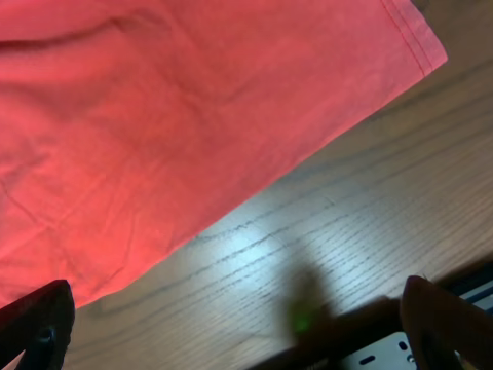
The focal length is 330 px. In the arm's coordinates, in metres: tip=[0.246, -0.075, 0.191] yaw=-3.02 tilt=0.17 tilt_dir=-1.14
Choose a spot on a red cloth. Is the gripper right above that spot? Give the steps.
Red cloth: pixel (110, 114)
Spot straight below the gripper: (247, 162)
Gap right in the picture ≈ -0.119 m
Gap up in the picture ≈ 0.040 m
Picture right, in the arm's axes = (cos(yaw), sin(yaw)) = (cos(-3.02), sin(-3.02)) = (-0.993, -0.121)
Picture up, in the arm's axes = (-sin(yaw), cos(yaw)) = (0.121, -0.993)
Move = gap right × picture right + gap up × picture up = -0.119 × (-0.993, -0.121) + 0.040 × (0.121, -0.993) = (0.123, -0.025) m
Goal = tip + move = (0.246, -0.075) + (0.123, -0.025) = (0.369, -0.100) m
Length of the move = √(0.123² + (-0.025)²) = 0.126 m
Lined up (within 0.02 m)? 0.126 ≥ 0.02, so no
